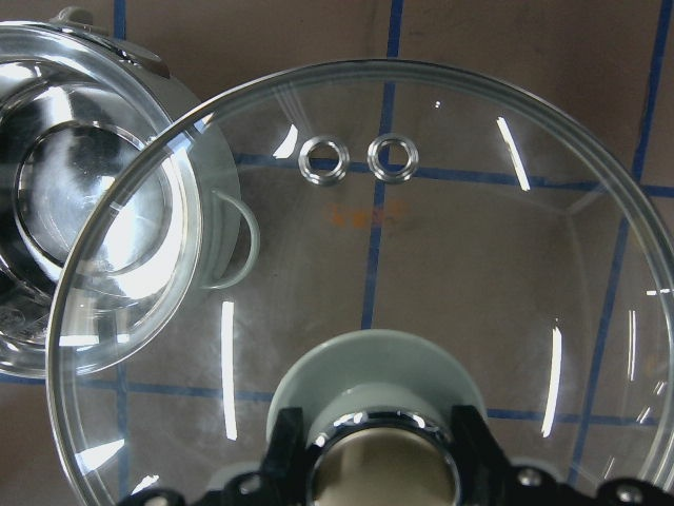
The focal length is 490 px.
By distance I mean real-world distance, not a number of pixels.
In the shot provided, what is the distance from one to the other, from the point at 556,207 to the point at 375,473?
1.215 feet

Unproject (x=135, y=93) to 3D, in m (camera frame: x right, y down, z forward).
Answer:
(-0.135, -0.101, 0.315)

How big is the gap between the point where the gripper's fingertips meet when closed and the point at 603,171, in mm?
122

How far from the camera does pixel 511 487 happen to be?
0.11 meters

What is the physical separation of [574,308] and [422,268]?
155 mm

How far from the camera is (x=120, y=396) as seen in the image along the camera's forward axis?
0.39m

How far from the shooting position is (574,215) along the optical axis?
43.6cm

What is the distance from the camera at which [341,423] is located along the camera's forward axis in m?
0.13

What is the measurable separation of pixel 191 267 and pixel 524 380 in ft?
1.12

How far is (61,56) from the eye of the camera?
0.31 metres

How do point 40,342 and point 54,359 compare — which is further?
point 40,342

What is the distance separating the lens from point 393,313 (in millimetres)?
469

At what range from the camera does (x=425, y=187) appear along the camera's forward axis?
1.394 feet

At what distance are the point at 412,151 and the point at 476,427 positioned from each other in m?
0.14

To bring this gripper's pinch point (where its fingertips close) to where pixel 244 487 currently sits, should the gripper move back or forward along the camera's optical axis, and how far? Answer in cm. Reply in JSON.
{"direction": "back", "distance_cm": 5.2}

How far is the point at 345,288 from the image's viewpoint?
452 millimetres

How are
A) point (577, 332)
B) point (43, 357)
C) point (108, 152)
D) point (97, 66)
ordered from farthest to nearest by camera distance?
point (577, 332), point (108, 152), point (43, 357), point (97, 66)

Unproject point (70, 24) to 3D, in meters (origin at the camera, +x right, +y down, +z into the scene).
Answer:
(-0.184, -0.152, 0.326)

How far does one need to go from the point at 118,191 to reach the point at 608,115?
16.97 inches

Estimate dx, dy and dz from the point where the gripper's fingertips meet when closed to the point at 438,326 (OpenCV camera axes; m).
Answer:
(0.081, 0.013, 0.308)

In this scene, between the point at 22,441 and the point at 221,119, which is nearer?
the point at 221,119

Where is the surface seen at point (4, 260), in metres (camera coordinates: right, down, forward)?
(-0.291, 0.010, 0.415)

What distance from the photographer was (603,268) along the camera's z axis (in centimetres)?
45.5

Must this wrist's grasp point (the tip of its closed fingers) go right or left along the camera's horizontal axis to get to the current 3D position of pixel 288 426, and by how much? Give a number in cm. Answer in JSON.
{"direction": "left", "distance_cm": 2.7}

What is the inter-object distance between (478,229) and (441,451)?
0.34 m

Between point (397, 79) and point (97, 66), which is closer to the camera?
point (397, 79)

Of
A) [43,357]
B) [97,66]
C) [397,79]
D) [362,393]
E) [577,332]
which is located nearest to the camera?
[362,393]
